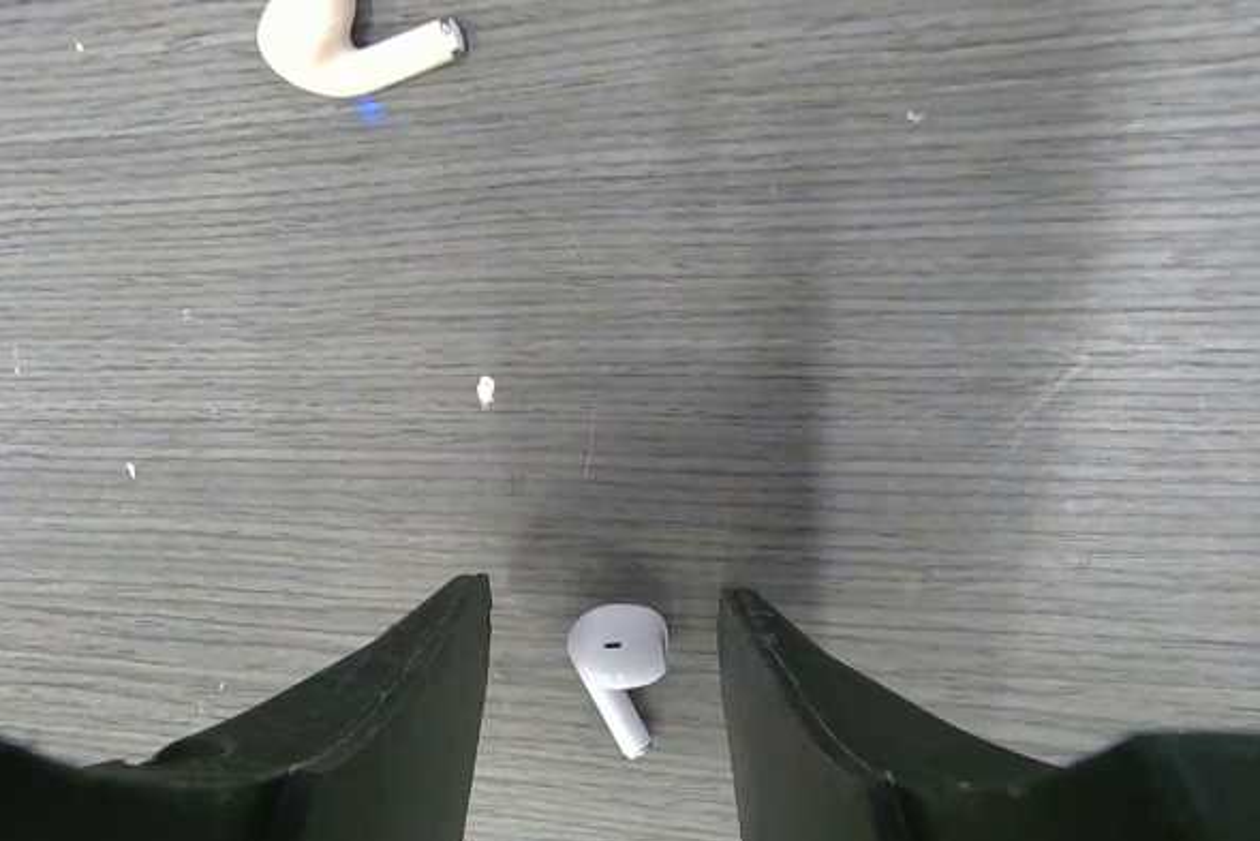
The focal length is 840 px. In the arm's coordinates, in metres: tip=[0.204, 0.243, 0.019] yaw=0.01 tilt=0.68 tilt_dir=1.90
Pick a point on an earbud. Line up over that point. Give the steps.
Earbud: at (617, 643)
Going straight down, the gripper lands at: (601, 613)
Offset right in the picture ≈ 0.004 m
Offset up in the picture ≈ -0.003 m
Picture right, in the arm's axes = (cos(yaw), sin(yaw)) = (cos(0.01), sin(0.01)) = (1.000, 0.010)
Picture up, in the arm's axes = (-sin(yaw), cos(yaw)) = (-0.010, 1.000)
Move = offset right × picture right + offset up × picture up = 0.004 × (1.000, 0.010) + (-0.003) × (-0.010, 1.000) = (0.004, -0.003) m
Goal = tip + move = (0.204, 0.243) + (0.004, -0.003) = (0.208, 0.240) m
Distance to move = √(0.004² + (-0.003)²) = 0.005 m
Lined up already (within 0.02 m)? 0.005 < 0.02, so yes
